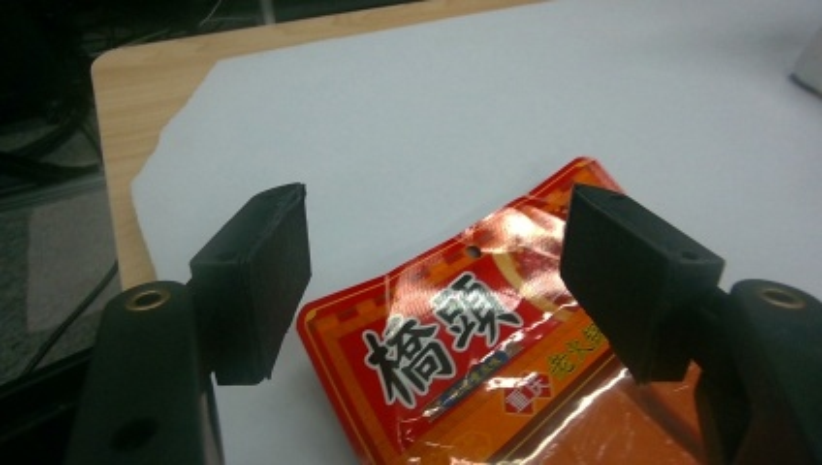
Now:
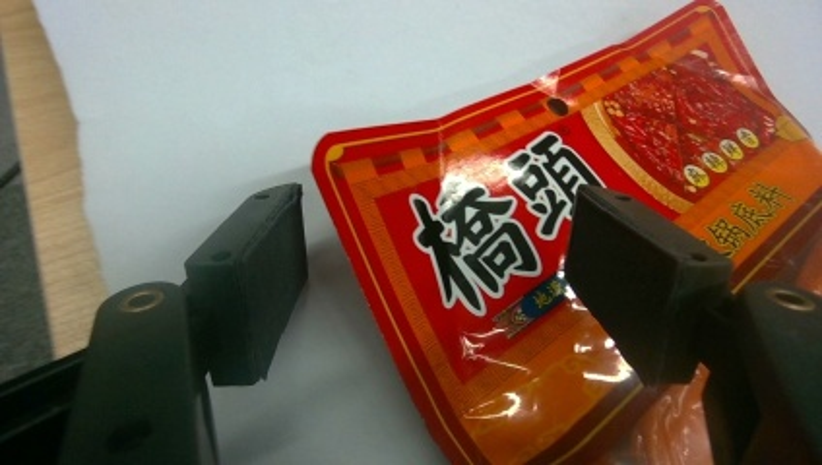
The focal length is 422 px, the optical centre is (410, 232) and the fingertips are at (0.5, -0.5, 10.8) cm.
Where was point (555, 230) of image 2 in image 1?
[466, 344]
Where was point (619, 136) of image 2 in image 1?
[519, 268]
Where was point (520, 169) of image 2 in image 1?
[442, 303]
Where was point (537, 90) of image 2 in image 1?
[459, 241]
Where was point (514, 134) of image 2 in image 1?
[440, 277]
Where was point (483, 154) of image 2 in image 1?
[416, 295]
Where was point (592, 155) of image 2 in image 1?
[497, 285]
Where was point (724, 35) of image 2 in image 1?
[599, 181]
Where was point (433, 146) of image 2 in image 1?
[381, 294]
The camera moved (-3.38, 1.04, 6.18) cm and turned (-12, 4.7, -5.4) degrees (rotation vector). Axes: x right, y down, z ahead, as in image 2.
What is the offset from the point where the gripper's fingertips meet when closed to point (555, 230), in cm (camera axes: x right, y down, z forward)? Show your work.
In image 1: (466, 344)
Lens distortion: small
Without the rotation = (466, 344) rotated by (12, -4.7, 5.4) degrees = (423, 256)
Disparity in x = 423 − 555 = -132 px
Pixels from centre = 423 − 410 = 13 px
Depth = (focal length × move right − pixels from centre × move ahead) ÷ disparity = (422 × (-3.38) − 13 × 6.18) ÷ (-132) = (-1426.36 − 80.34) ÷ (-132) = -1506.7 ÷ (-132) = 11.4 cm
Right of the camera = (x − centre x) × depth ÷ focal length = (555 − 410) × 11.4 ÷ 422 = 3.9 cm
Down from the camera = (y − centre y) × depth ÷ focal length = (230 − 232) × 11.4 ÷ 422 = -0.1 cm
From the fingertips = (right, down, depth) − fingertips = (3.9, -0.1, 11.4) − (0.5, -0.5, 10.8) = (3.4, 0.4, 0.6) cm
Would the fingertips close on that exact spot? maybe
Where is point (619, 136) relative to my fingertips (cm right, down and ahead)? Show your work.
In image 1: (519, 268)
Lens distortion: small
Without the rotation = (519, 268) rotated by (12, -4.7, 5.4) degrees = (483, 188)
Disparity in x = 483 − 619 = -136 px
Pixels from centre = 483 − 410 = 73 px
Depth = (focal length × move right − pixels from centre × move ahead) ÷ disparity = (422 × (-3.38) − 73 × 6.18) ÷ (-136) = (-1426.36 − 451.14) ÷ (-136) = -1877.5 ÷ (-136) = 13.8 cm
Right of the camera = (x − centre x) × depth ÷ focal length = (619 − 410) × 13.8 ÷ 422 = 6.8 cm
Down from the camera = (y − centre y) × depth ÷ focal length = (136 − 232) × 13.8 ÷ 422 = -3.1 cm
From the fingertips = (right, down, depth) − fingertips = (6.8, -3.1, 13.8) − (0.5, -0.5, 10.8) = (6.3, -2.6, 3.0) cm
Would the fingertips close on that exact spot? no
